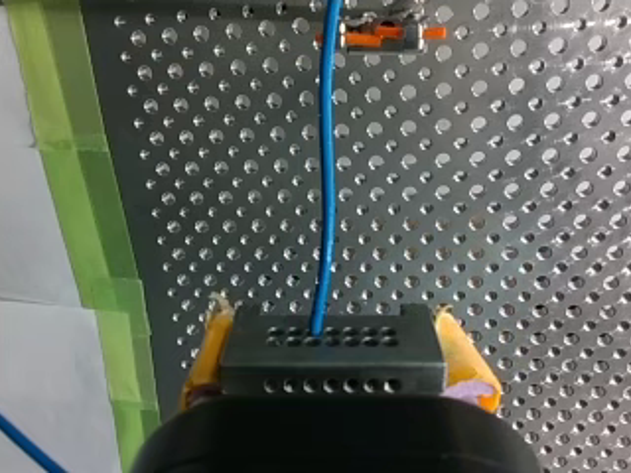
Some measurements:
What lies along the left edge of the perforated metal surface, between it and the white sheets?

Strips of green tape lie between the metal surface and the white sheets.

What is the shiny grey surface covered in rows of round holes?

It is a perforated metal sheet or panel.

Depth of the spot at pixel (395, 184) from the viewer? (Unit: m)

0.366

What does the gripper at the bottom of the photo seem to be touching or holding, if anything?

It seems to be at a dark grey block with rows of holes, which has a blue cable running into it.

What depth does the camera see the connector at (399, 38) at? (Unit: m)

0.184

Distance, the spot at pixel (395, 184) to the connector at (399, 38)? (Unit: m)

0.185

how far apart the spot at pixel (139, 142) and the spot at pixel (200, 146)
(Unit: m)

0.041

